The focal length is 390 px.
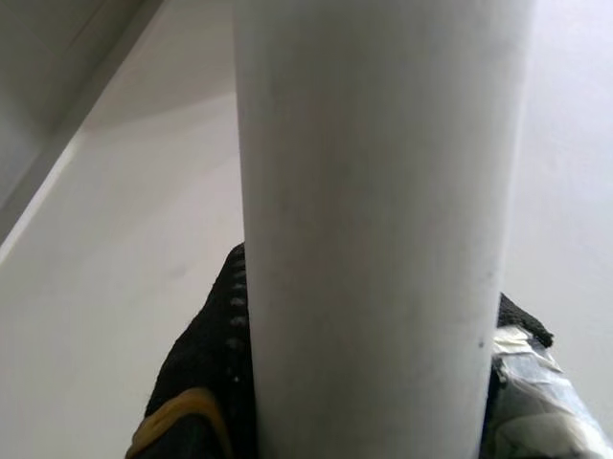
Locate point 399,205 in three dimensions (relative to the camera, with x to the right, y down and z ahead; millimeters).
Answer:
(14, -2, 56)

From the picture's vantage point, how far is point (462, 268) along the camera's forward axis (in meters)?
0.06

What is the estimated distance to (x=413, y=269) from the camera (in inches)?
2.30

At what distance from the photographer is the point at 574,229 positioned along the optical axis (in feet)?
1.28

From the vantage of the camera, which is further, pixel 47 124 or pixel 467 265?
pixel 47 124

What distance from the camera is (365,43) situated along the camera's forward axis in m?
0.05

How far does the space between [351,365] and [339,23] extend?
0.05 metres

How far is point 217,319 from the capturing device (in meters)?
0.07

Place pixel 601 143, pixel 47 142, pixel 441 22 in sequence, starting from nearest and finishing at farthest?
pixel 441 22 → pixel 601 143 → pixel 47 142

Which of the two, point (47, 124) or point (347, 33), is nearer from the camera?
point (347, 33)

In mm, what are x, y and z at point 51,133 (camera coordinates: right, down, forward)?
(-502, -173, 773)

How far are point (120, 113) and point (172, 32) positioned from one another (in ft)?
0.70

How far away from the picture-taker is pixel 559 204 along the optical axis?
0.41m

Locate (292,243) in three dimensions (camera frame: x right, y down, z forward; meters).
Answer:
(-0.002, 0.003, 0.060)

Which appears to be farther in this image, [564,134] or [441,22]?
[564,134]

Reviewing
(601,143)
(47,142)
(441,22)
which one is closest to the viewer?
(441,22)

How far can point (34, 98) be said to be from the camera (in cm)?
74.8

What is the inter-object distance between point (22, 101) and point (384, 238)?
89.3 cm

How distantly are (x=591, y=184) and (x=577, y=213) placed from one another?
0.136 ft

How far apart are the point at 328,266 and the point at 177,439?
0.108 feet

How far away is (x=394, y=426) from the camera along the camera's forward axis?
2.19 inches

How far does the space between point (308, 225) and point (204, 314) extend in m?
0.03

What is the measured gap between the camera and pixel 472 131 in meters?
0.06
